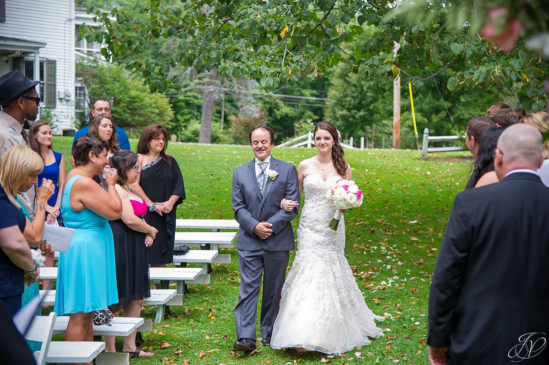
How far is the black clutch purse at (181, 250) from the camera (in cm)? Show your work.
Edges: (173, 252), (190, 248)
Physical size ≈ 25.9 cm
Size in the image = √((190 - 173)² + (252 - 248)²) = 17 px
Focal length ≈ 560 px
Depth = focal length · physical size / size in the image = 560 · 25.9 / 17 = 853.2 cm
